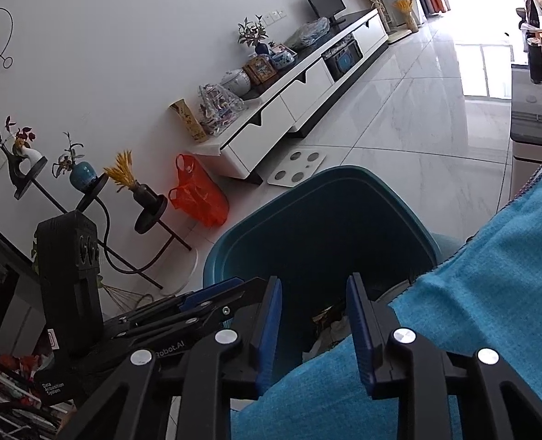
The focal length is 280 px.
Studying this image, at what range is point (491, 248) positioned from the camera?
0.09 m

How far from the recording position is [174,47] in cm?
134.2

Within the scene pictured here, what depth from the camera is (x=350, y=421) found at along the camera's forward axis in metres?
0.08

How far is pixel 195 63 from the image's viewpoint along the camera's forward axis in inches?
56.96

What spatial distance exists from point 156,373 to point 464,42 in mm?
2572

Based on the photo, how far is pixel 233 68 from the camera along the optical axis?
1.60m

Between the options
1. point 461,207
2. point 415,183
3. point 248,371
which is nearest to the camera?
point 248,371

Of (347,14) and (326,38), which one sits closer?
(326,38)

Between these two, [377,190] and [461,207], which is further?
[461,207]

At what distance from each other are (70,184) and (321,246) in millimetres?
1394

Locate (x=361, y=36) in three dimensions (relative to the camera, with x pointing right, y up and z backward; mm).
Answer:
(654, 1442, -1783)

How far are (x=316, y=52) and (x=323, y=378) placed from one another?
186.0 cm

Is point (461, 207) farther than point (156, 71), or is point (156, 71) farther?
point (156, 71)

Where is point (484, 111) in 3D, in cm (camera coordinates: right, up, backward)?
(103.5, 54.7, -102.9)

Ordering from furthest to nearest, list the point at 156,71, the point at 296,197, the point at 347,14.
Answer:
the point at 347,14
the point at 156,71
the point at 296,197

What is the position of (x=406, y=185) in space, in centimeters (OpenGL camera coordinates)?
(52.8, 13.6, -101.5)

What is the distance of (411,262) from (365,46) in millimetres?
2204

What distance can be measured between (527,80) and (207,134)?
1.50 metres

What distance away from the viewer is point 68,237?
0.14m

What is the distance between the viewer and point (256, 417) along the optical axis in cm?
10.3

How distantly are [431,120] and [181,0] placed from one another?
1601mm

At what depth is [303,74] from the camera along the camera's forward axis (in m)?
1.53

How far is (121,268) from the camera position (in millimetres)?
1402
